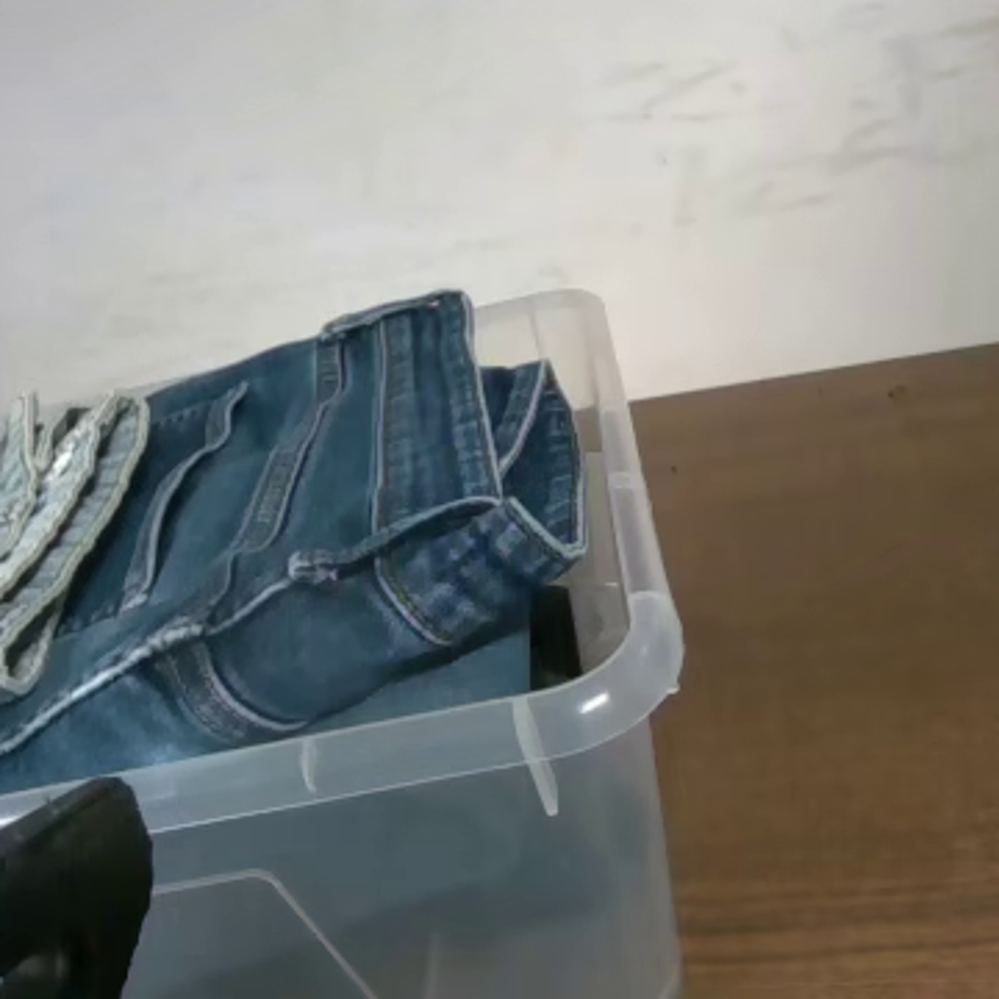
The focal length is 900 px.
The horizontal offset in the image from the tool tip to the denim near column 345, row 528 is 68 millimeters left.
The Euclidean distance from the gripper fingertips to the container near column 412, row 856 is 143 millimeters.
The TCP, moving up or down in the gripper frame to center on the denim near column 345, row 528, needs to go 46 millimeters down.
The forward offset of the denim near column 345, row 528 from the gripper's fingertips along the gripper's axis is 162 millimeters.
